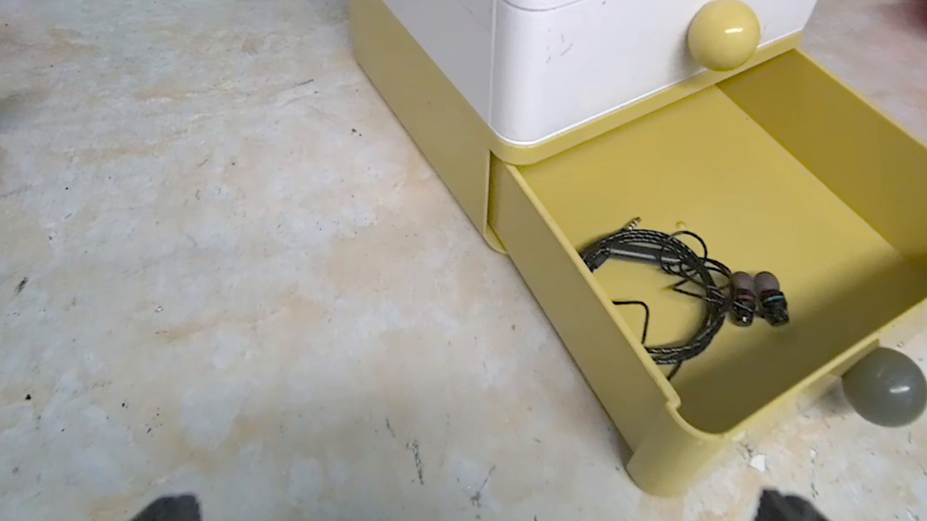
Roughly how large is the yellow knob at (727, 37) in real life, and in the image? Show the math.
Actual size ≈ 2.8 cm
Opposite edges: (700, 10), (747, 58)
Apparent size = sqrt((747 - 700)^2 + (58 - 10)^2) = 67 px
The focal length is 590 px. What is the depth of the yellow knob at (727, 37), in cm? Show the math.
Distance = focal length * actual size / apparent size = 590 * 2.8 / 67 = 24.7 cm
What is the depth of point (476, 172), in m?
0.291
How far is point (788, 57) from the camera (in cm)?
33.2
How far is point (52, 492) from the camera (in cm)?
23.0
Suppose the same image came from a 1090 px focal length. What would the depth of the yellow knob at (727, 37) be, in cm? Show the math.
Distance = focal length * actual size / apparent size = 1090 * 2.8 / 67 = 45.6 cm
